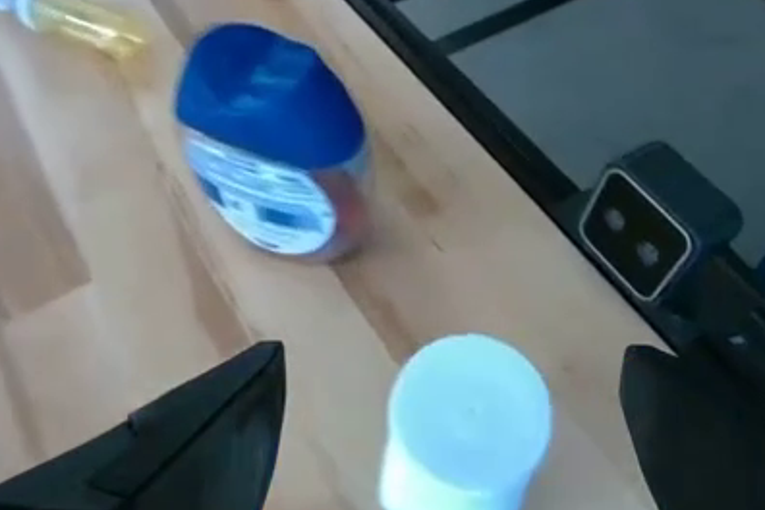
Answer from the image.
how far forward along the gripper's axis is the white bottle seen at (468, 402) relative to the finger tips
1.3 inches in the pointing direction.
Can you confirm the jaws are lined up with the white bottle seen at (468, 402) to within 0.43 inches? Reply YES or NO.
NO
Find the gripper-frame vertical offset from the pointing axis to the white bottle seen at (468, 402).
Move 1.1 inches down.
